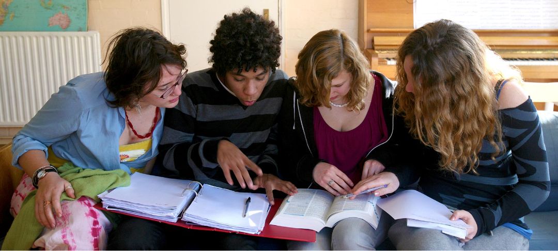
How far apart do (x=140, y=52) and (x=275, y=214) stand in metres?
0.66

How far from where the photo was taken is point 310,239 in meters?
1.36

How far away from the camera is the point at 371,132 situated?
5.51ft

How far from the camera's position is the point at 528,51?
353 cm

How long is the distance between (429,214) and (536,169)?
0.35m

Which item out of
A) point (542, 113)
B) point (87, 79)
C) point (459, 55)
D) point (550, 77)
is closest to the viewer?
point (459, 55)

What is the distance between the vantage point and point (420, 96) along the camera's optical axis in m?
1.43

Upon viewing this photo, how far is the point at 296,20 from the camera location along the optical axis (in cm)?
389

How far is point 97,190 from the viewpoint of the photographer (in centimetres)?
147

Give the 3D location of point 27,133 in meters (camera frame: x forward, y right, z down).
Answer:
(1.56, -0.82, 0.03)

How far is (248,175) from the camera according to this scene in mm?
1501

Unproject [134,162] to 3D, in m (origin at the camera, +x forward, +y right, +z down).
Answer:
(1.69, -0.51, 0.13)

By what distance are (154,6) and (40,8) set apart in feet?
2.72

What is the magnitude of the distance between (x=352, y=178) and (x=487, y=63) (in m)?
0.58

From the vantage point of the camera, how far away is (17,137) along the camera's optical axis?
157 cm

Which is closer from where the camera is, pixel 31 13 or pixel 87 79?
pixel 87 79

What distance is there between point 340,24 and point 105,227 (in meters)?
2.85

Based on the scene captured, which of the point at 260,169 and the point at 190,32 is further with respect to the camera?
the point at 190,32

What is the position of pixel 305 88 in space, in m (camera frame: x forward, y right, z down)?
(1.62, 0.09, -0.12)

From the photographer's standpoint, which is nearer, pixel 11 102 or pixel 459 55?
pixel 459 55

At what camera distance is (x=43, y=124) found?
5.06ft

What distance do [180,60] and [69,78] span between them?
2.49m

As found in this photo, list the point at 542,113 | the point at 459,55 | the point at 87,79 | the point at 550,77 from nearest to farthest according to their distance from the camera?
the point at 459,55, the point at 87,79, the point at 542,113, the point at 550,77
